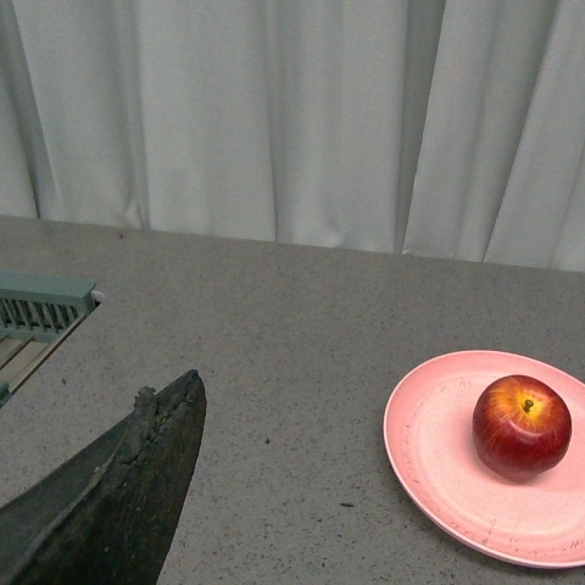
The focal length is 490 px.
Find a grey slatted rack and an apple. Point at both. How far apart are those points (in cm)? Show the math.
Grey slatted rack: at (18, 306), depth: about 64.2 cm
Apple: at (521, 424), depth: about 38.4 cm
Offset across the image: about 58.8 cm
Depth offset = 64.2 - 38.4 = 25.8 cm
Distance = sqrt(offset across the image^2 + depth offset^2) = sqrt(58.8^2 + 25.8^2) = 64.2 cm
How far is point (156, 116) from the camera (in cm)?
67.9
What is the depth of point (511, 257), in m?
0.735
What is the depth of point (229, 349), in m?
0.546
